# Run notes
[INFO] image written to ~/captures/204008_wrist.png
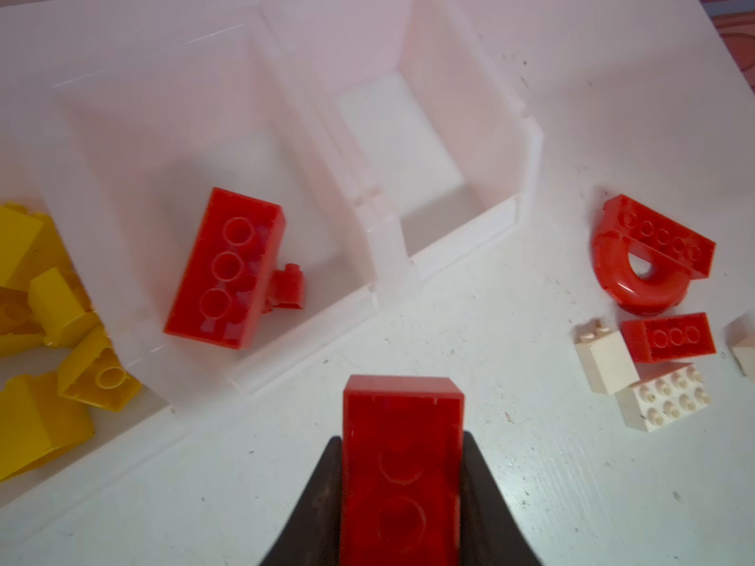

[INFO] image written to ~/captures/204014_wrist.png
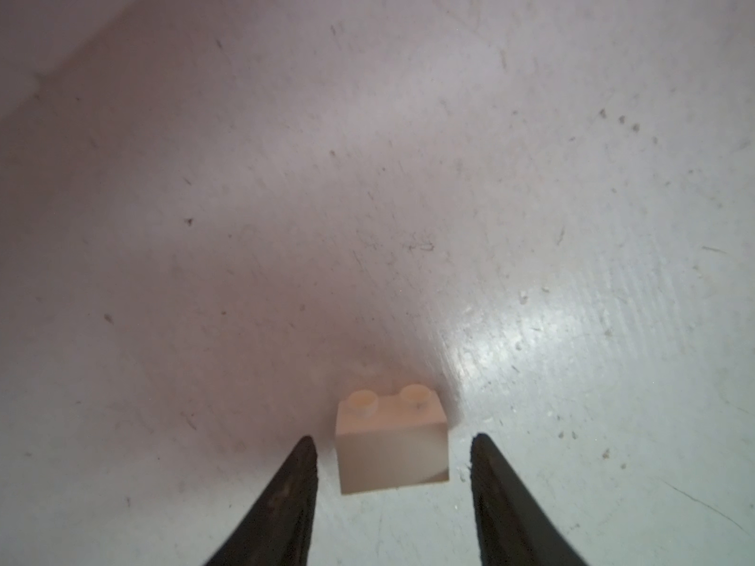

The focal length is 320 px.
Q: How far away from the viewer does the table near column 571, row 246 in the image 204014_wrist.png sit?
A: around 3.8 in
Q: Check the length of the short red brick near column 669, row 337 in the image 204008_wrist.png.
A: around 2.8 in
